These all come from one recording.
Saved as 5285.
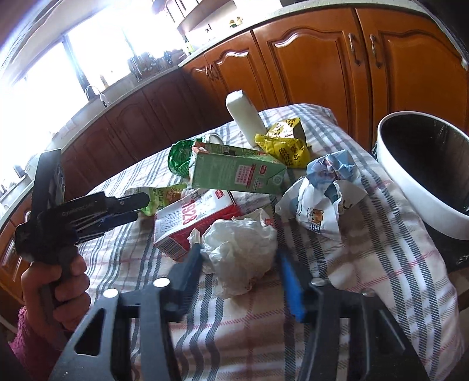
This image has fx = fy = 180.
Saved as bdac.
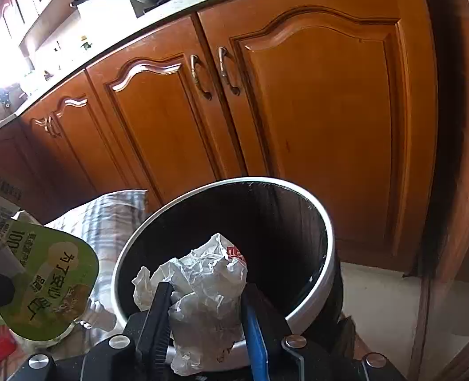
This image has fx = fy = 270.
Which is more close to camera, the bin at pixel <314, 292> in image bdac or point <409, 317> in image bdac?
the bin at pixel <314, 292> in image bdac
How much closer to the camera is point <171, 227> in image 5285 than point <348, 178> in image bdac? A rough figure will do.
41 centimetres
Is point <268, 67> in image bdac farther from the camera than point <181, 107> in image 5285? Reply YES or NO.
NO
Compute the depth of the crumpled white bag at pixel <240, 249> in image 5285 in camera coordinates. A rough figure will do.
11 centimetres
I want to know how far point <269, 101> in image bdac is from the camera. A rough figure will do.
56 centimetres
